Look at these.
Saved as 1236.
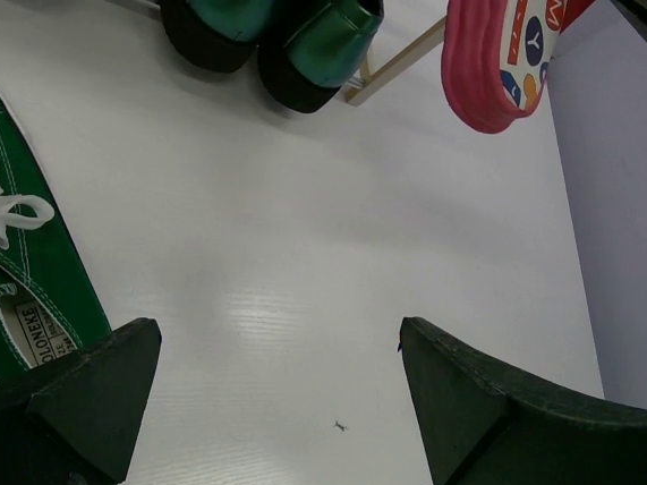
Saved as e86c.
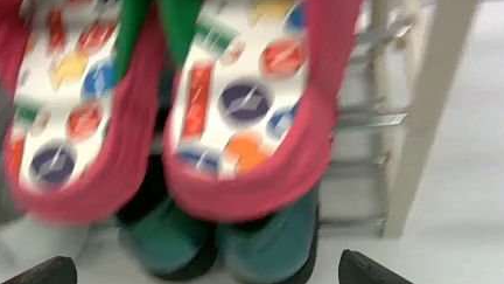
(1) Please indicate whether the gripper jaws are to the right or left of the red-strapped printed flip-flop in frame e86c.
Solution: right
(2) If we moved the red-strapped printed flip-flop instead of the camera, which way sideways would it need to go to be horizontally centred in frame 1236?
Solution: left
